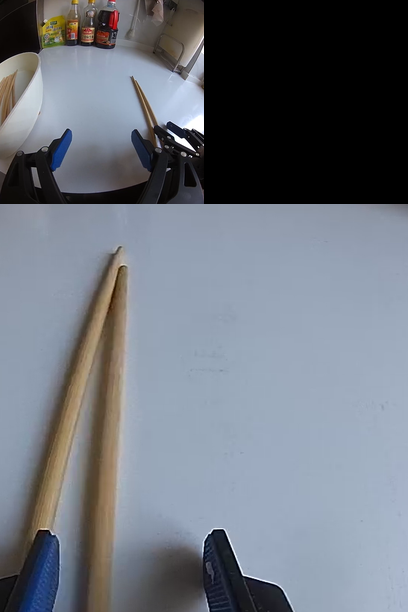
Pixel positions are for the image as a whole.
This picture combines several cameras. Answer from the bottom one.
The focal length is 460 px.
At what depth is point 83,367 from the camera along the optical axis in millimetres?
168

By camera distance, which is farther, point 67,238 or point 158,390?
point 67,238

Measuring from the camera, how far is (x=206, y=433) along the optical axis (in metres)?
0.158

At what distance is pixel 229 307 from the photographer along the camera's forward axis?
0.207 meters

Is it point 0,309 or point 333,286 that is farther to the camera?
point 333,286

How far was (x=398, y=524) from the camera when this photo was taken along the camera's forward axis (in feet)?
0.457

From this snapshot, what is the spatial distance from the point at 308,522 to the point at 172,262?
0.501 ft

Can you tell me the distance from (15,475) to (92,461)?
0.086 feet

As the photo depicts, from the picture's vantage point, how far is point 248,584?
0.094 m

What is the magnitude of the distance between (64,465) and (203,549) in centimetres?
5.3

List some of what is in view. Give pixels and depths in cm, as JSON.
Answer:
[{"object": "white counter", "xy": [352, 381], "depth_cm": 18.2}]

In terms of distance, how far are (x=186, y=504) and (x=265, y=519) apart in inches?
0.97

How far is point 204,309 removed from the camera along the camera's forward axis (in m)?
0.205

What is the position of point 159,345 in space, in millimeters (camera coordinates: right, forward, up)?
(-18, 187, 26)

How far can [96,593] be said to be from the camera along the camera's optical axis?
0.375 ft

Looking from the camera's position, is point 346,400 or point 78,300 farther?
point 78,300

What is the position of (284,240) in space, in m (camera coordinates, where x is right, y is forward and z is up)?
(0.050, 0.258, 0.099)

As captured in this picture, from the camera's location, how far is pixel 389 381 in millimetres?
184
